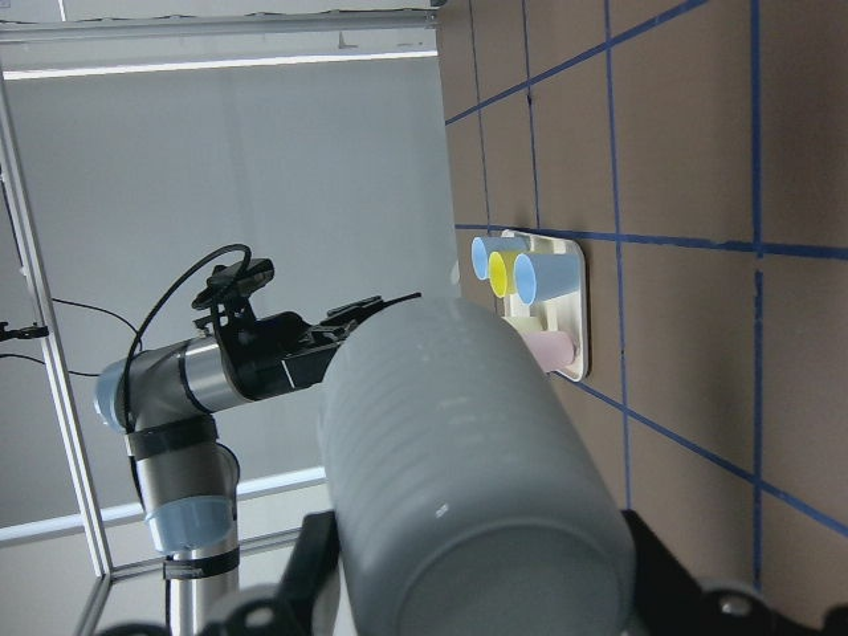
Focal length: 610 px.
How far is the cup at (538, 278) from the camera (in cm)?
91.5
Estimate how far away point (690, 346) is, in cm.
68.4
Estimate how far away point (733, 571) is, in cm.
66.9
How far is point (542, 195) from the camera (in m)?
0.991
